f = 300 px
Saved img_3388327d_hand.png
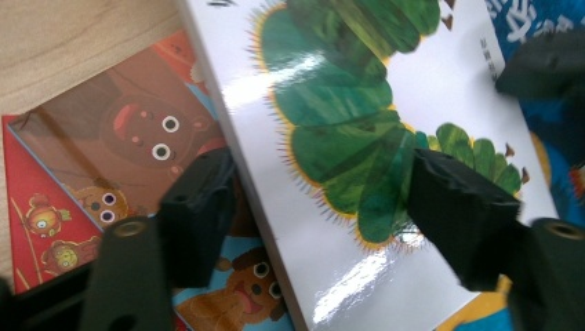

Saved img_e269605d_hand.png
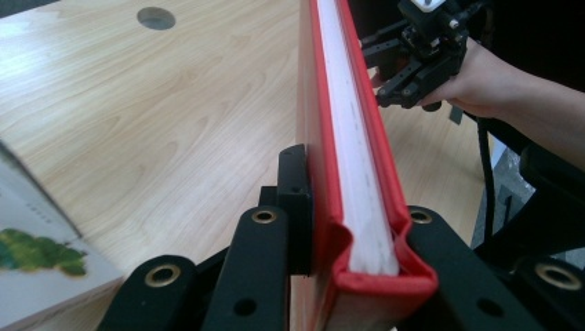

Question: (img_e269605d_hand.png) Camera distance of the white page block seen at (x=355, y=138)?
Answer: 7.8 centimeters

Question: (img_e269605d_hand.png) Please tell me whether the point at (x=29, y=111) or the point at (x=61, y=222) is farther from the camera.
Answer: The point at (x=29, y=111)

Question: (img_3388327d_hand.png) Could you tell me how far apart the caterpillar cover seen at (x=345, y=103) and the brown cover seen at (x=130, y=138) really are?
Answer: 7.1 centimeters

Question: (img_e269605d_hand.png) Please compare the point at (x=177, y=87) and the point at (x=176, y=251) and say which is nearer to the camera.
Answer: The point at (x=176, y=251)

